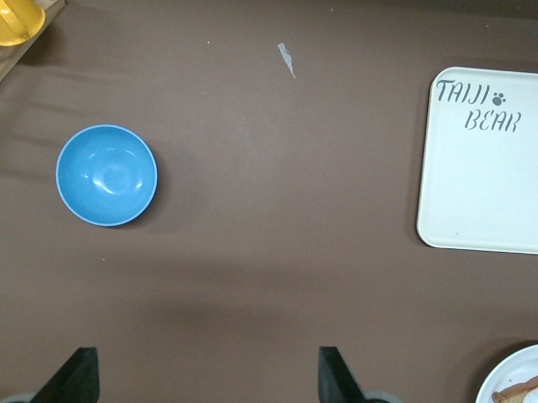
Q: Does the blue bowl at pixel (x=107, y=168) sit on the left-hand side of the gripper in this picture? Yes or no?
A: yes
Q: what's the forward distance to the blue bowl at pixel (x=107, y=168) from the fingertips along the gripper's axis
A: 373 millimetres
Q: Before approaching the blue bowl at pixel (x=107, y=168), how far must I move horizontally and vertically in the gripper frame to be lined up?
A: 169 millimetres left, then 94 millimetres up
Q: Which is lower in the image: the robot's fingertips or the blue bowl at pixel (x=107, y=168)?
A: the robot's fingertips
